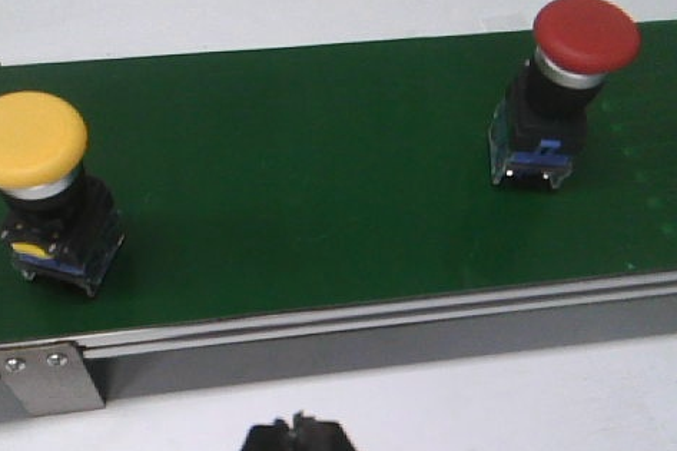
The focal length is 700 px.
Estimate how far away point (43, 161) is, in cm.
22.2
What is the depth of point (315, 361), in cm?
34.9
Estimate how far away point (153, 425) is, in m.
0.33
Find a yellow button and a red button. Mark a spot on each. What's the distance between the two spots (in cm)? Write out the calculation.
Yellow button: pixel (23, 141), depth ≈ 22.4 cm
Red button: pixel (586, 33), depth ≈ 25.2 cm
Offset in the image plane ≈ 19.5 cm
Depth offset = 25.2 - 22.4 = 2.8 cm
Total distance = √(offset in the image plane² + depth offset²) = √(19.5² + 2.8²) = 19.7 cm
